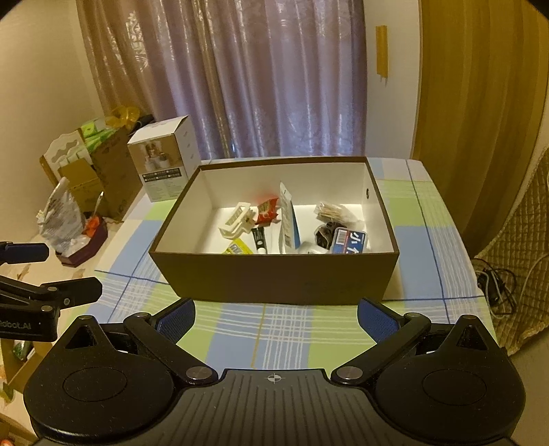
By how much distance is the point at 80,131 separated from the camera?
113.8 cm

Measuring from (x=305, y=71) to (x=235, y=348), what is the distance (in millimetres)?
1425

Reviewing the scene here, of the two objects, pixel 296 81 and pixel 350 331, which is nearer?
pixel 350 331

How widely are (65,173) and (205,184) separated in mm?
1018

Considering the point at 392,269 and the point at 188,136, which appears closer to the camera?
the point at 392,269

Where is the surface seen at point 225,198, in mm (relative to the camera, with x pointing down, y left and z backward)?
(-86, 109, -560)

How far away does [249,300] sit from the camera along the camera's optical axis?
1.293 ft

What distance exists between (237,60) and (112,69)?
96.8cm

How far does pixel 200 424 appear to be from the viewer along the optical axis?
4.0 centimetres

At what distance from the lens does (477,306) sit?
32.1 cm

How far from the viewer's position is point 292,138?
1569mm

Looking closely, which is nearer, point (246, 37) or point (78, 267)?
point (78, 267)

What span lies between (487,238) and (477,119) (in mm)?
535

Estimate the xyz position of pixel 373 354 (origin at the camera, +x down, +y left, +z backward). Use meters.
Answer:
(0.034, -0.029, -0.065)

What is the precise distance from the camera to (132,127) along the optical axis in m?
1.30

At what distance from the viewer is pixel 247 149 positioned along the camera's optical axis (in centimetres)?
164.1

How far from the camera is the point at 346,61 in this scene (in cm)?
112.5

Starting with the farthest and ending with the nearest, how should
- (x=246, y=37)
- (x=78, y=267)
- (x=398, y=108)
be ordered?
(x=246, y=37), (x=78, y=267), (x=398, y=108)

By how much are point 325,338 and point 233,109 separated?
146.7 cm

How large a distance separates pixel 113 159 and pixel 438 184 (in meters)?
1.45

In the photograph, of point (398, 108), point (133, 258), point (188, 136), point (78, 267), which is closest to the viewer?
point (133, 258)

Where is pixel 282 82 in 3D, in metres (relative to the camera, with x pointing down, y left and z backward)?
(-0.909, -0.045, -1.308)

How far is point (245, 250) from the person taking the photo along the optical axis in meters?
0.46
